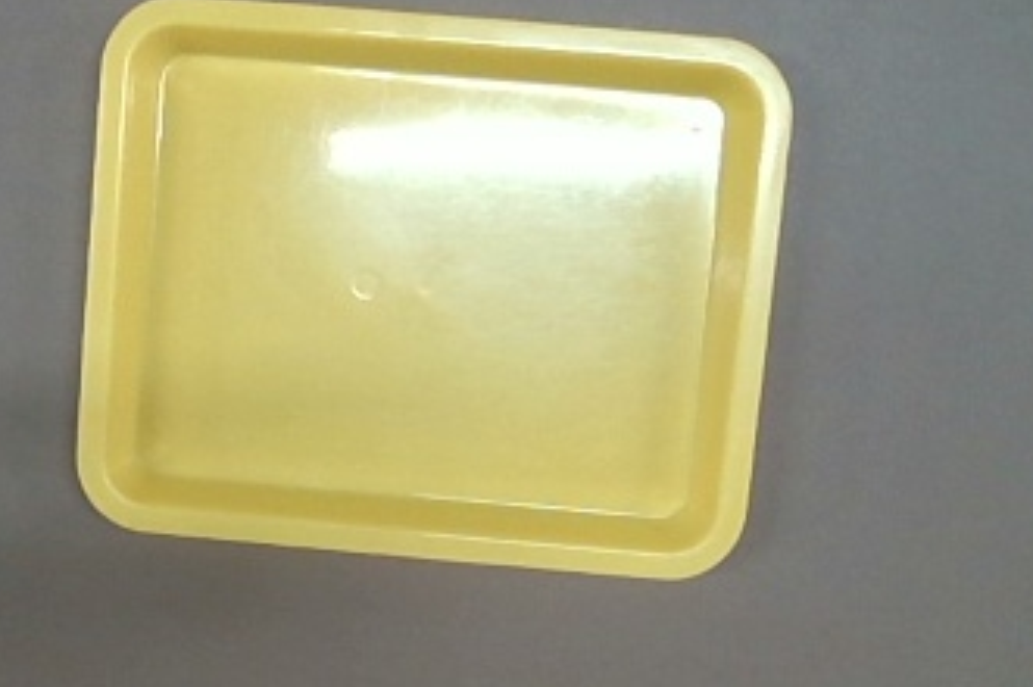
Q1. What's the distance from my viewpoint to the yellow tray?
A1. I'd estimate 61.3 centimetres.

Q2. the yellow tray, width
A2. Roughly 33.1 centimetres.

